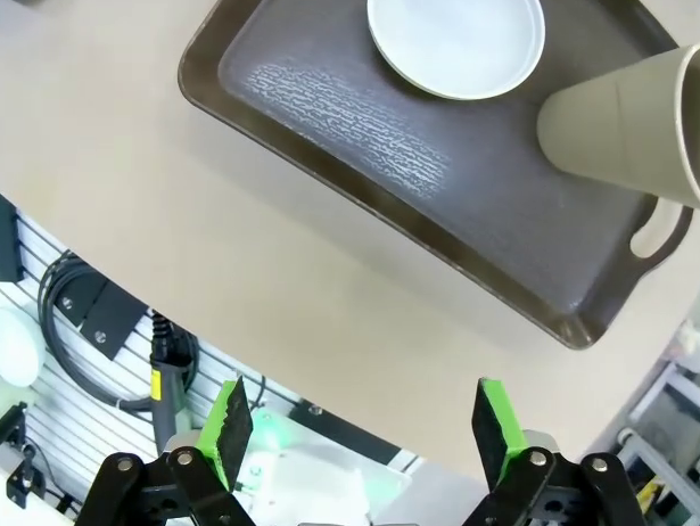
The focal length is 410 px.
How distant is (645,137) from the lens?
0.493 ft

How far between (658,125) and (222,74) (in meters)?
0.265

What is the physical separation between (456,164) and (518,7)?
5.14 inches

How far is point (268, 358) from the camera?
32.5cm

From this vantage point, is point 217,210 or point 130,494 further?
point 217,210

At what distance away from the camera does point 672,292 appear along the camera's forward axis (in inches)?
12.90

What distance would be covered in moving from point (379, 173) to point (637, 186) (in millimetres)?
171

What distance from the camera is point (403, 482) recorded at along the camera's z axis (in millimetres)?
527

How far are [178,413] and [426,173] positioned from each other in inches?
15.52

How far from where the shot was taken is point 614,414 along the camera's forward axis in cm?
36.0

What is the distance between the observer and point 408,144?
281 mm

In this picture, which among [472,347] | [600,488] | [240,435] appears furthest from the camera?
[472,347]

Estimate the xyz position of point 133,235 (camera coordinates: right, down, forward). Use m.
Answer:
(-0.170, -0.023, 0.294)

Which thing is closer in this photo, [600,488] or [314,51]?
[600,488]

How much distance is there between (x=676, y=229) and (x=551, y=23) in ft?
0.667

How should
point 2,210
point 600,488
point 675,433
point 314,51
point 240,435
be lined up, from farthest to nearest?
point 675,433 > point 2,210 > point 314,51 > point 240,435 > point 600,488

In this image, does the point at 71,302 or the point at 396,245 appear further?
the point at 71,302

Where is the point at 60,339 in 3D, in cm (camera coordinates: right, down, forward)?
(-39.5, 10.2, 46.1)

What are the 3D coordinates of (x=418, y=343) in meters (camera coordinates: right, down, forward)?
(0.055, 0.065, 0.327)

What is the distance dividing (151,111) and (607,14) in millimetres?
380

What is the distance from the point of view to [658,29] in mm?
244

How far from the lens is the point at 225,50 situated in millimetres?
256

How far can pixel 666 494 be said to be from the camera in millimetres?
1260
